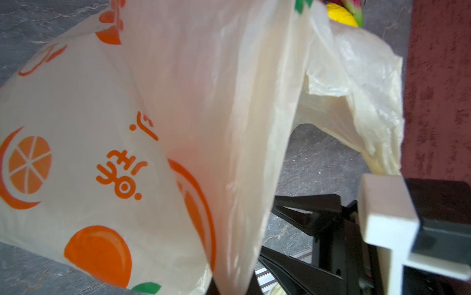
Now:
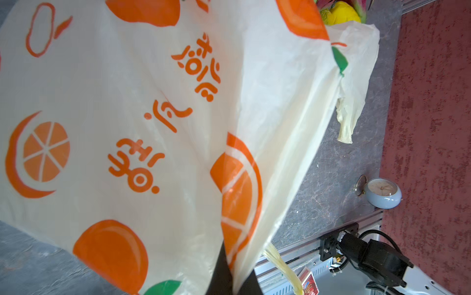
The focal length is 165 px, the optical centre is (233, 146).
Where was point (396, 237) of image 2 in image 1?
hidden
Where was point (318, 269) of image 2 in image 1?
hidden
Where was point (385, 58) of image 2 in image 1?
[395, 48]
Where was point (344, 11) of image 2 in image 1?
[333, 13]
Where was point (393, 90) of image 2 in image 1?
[409, 80]
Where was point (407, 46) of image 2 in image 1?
[423, 30]
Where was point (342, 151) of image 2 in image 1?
[348, 154]
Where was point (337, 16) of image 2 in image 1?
hidden
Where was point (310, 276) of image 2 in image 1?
hidden
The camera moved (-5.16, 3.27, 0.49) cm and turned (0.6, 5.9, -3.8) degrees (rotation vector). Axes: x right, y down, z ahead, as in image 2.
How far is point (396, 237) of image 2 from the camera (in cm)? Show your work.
Same point in image 1: hidden, so can't triangulate
Depth ≈ 64.7 cm
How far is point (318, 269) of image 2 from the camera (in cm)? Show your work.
Same point in image 1: hidden, so can't triangulate
Depth ≈ 48.5 cm
